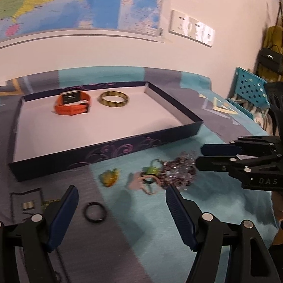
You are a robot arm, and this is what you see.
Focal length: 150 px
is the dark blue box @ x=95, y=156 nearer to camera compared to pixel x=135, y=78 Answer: Yes.
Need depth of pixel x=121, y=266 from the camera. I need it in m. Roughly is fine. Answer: Around 0.10 metres.
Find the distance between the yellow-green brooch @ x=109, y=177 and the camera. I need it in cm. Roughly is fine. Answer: It's about 16 centimetres away.
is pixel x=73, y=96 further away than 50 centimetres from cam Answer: No.
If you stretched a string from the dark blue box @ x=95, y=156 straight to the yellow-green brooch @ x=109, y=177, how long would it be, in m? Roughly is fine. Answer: Estimated: 0.03 metres.
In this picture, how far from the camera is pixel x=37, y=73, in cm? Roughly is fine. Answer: Close to 28 centimetres.
